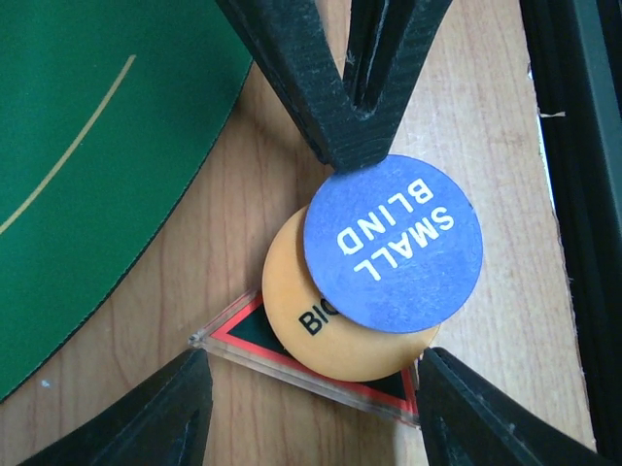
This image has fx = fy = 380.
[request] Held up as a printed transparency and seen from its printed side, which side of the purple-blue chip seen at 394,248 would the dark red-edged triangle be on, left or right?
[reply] Left.
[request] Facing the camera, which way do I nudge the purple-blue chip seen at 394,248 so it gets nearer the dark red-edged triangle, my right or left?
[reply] Right.
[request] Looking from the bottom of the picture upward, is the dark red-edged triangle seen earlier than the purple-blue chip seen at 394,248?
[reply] Yes.
